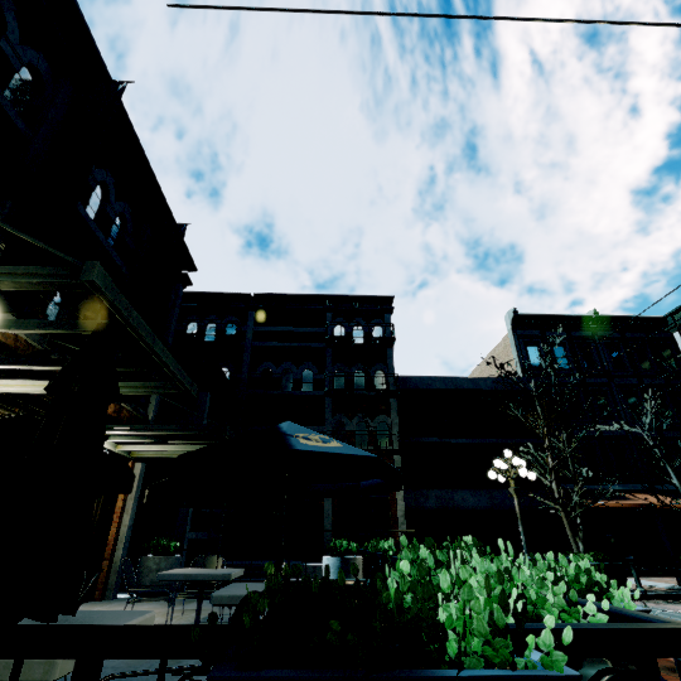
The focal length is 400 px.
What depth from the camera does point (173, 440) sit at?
28.2 feet

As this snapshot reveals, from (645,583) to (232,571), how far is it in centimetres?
1499

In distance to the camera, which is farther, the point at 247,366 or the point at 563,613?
the point at 247,366

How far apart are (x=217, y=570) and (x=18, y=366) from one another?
4.37m

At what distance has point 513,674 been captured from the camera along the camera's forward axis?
41.9 inches

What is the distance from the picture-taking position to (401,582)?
1.27 metres

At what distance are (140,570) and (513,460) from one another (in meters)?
10.5

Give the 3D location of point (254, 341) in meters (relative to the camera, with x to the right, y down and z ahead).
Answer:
(-4.34, -0.03, 20.11)

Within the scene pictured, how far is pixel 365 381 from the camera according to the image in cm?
1803

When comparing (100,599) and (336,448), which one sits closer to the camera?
(336,448)

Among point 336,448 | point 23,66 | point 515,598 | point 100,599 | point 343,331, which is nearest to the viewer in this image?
point 515,598

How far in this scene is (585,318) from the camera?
25.0 meters

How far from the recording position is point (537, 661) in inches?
44.4

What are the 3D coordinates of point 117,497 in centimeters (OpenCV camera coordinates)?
(-565, 394, 1037)

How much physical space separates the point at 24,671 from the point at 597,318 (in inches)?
1141

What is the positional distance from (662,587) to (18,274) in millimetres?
18066

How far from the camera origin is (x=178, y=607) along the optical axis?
8800mm

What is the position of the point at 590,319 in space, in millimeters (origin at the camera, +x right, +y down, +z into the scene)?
(15354, -1371, 25090)

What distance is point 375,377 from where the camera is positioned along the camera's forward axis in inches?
780

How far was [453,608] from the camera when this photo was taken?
120cm

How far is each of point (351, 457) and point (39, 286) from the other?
10.1ft

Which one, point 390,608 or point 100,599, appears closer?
point 390,608

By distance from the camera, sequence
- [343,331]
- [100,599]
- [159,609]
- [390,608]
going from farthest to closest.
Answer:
[343,331], [100,599], [159,609], [390,608]
